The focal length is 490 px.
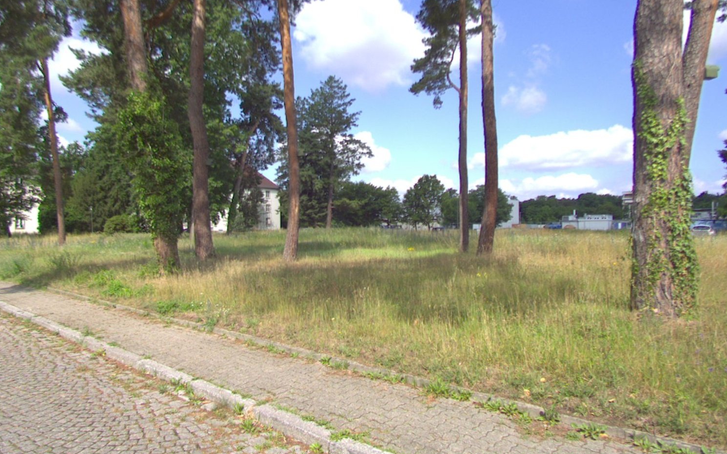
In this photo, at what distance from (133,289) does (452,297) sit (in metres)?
6.45

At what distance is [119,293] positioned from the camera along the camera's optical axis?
9.34 metres

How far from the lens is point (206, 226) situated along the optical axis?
18.1m

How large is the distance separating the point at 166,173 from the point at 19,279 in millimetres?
6412

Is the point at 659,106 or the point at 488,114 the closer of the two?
the point at 659,106

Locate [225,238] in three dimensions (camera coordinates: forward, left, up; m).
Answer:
(41.78, 12.13, -1.03)

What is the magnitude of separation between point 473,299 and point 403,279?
3077mm

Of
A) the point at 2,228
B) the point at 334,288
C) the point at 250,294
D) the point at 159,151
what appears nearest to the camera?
the point at 250,294

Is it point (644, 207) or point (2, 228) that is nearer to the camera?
point (644, 207)

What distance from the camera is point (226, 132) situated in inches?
1785

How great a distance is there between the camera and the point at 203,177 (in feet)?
59.2

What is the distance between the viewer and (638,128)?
576 cm

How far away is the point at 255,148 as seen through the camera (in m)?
58.6

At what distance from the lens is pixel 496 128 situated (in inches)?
682

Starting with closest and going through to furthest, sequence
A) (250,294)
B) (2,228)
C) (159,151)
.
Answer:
(250,294), (159,151), (2,228)

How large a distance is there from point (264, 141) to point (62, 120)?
25475 millimetres

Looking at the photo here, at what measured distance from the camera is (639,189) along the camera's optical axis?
229 inches

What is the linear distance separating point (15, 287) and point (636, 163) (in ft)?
47.0

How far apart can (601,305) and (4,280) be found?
15.8 m

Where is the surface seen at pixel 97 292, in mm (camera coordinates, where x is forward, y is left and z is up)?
(10119, 5779, -1388)

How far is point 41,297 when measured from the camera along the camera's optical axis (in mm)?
10472

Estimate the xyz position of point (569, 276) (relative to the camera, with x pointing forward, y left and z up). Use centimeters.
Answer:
(1021, -411, -96)

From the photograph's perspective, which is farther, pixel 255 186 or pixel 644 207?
pixel 255 186
